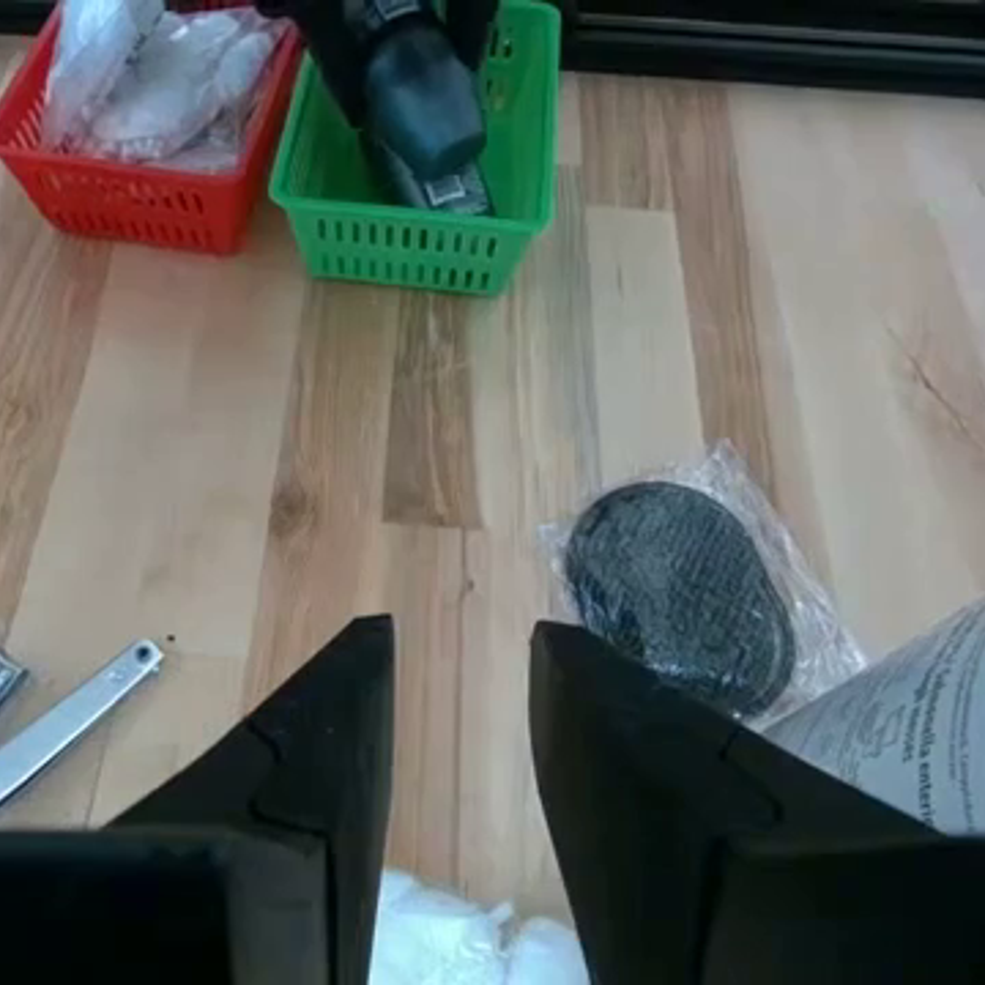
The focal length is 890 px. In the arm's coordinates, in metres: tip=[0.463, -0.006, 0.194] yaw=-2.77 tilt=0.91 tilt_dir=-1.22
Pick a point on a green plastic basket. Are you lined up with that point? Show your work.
Green plastic basket: pixel (368, 242)
Going straight down, the gripper lands at: (393, 888)
Error right in the image ≈ -0.014 m
Error up in the image ≈ 0.243 m
Image right, in the arm's axes = (cos(yaw), sin(yaw)) = (cos(-2.77), sin(-2.77)) = (-0.932, -0.363)
Image up, in the arm's axes = (-sin(yaw), cos(yaw)) = (0.363, -0.932)
Move = error right × image right + error up × image up = -0.014 × (-0.932, -0.363) + 0.243 × (0.363, -0.932) = (0.101, -0.221) m
Goal = tip + move = (0.463, -0.006) + (0.101, -0.221) = (0.564, -0.227) m
Length of the move = √(0.101² + (-0.221)²) = 0.243 m
Lined up (within 0.02 m)? 0.243 ≥ 0.02, so no
